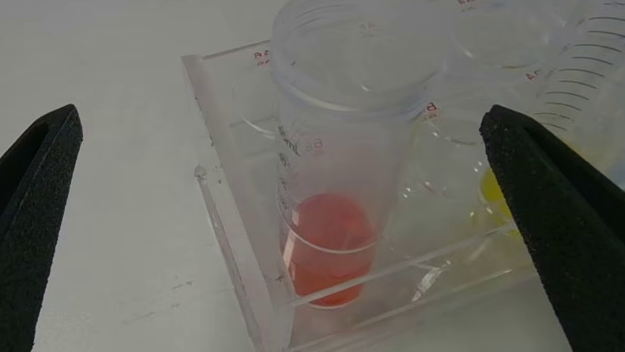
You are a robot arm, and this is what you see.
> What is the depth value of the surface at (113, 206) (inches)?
8.1 inches
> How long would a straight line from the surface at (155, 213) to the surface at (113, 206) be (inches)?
0.7 inches
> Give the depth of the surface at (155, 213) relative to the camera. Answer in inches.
8.1 inches
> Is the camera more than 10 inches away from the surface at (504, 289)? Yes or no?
No
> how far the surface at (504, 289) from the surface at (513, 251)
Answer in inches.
0.6 inches
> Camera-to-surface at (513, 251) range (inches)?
8.4 inches
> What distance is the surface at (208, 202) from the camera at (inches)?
8.3 inches
